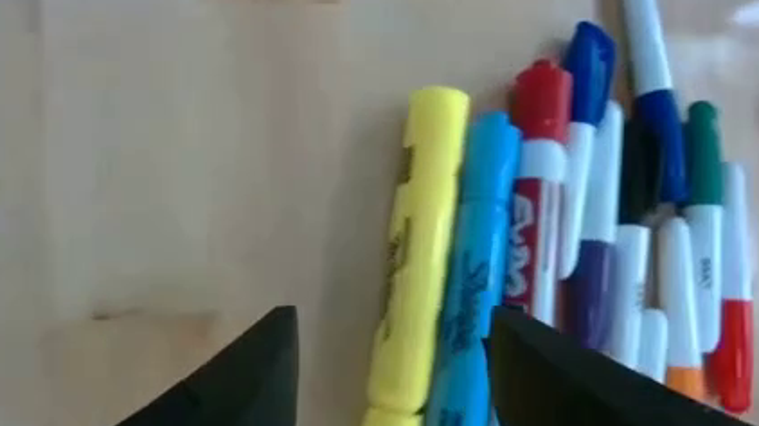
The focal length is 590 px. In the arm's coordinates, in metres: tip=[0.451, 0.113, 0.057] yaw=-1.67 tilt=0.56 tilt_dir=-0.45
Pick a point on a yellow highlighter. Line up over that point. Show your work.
Yellow highlighter: at (405, 297)
Going straight down, the gripper lands at: (338, 340)
Gap right in the image ≈ 0.015 m
Gap up in the image ≈ 0.012 m
Image right, in the arm's axes = (cos(yaw), sin(yaw)) = (cos(-1.67), sin(-1.67)) = (-0.099, -0.995)
Image up, in the arm's axes = (-sin(yaw), cos(yaw)) = (0.995, -0.099)
Move = gap right × image right + gap up × image up = 0.015 × (-0.099, -0.995) + 0.012 × (0.995, -0.099) = (0.010, -0.016) m
Target = tip + move = (0.451, 0.113) + (0.010, -0.016) = (0.461, 0.097) m
Length of the move = √(0.010² + (-0.016)²) = 0.019 m
Lined up already (within 0.02 m)? 0.019 < 0.02, so yes
